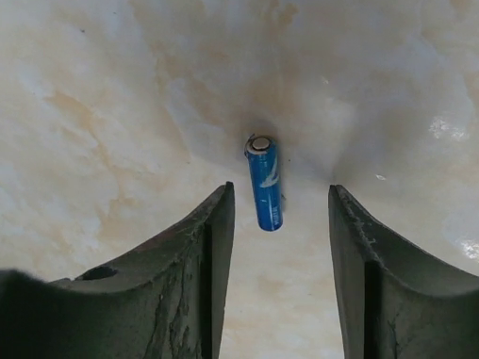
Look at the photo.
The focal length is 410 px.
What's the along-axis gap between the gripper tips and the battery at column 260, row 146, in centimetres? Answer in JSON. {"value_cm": 0.7}
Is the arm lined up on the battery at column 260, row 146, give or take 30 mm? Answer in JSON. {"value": true}
